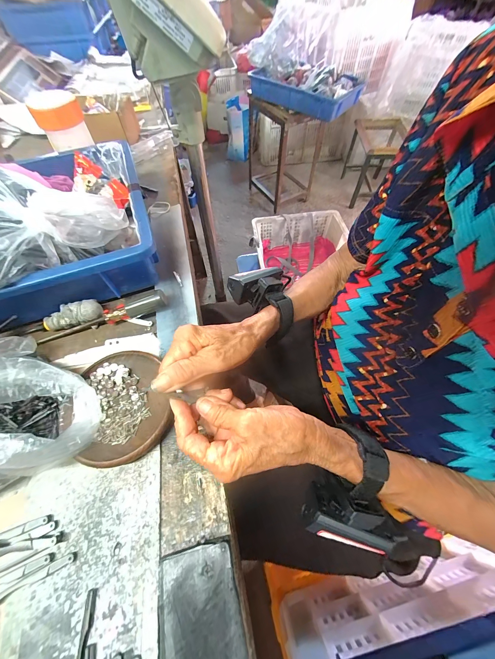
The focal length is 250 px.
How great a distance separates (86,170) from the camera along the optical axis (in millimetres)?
362

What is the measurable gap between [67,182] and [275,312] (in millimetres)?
421

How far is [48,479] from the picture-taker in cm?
23.7

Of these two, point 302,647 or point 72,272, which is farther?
point 302,647

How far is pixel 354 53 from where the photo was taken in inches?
45.63

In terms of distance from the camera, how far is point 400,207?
221 mm

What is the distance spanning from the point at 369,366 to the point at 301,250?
93.1 cm

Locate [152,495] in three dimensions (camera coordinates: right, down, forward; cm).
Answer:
(-8.8, 15.3, 22.9)

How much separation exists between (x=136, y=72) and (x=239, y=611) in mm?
684

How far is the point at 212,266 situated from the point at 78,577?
77.8 centimetres

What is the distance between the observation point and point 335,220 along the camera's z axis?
0.996m

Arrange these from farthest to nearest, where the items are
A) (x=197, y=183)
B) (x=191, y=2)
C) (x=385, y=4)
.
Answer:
(x=385, y=4) → (x=197, y=183) → (x=191, y=2)

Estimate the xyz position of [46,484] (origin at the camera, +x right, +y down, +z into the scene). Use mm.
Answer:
(-191, 147, 235)

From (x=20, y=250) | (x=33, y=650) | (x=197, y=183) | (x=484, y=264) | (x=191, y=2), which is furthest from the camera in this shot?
(x=197, y=183)

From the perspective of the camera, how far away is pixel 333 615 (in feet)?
1.248

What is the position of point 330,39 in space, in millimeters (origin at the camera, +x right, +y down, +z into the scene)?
(368, -1283, 1096)

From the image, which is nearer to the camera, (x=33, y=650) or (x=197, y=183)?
(x=33, y=650)

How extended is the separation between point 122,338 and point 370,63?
1754 millimetres

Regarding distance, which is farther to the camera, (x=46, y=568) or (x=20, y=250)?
(x=20, y=250)

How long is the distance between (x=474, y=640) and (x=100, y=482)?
14.24 inches

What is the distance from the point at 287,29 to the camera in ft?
3.218

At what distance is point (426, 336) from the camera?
21.3 centimetres

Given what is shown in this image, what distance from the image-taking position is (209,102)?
64.12 inches
